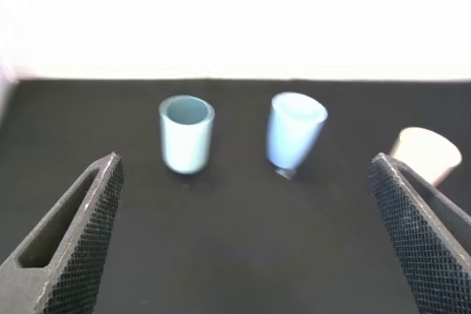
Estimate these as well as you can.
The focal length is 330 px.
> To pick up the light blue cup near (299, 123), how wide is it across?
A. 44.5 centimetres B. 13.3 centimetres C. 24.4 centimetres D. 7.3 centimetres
D. 7.3 centimetres
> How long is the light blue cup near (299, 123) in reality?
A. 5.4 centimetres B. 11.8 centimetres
B. 11.8 centimetres
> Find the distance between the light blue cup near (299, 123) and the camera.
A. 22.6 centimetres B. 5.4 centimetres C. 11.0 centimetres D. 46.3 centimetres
D. 46.3 centimetres
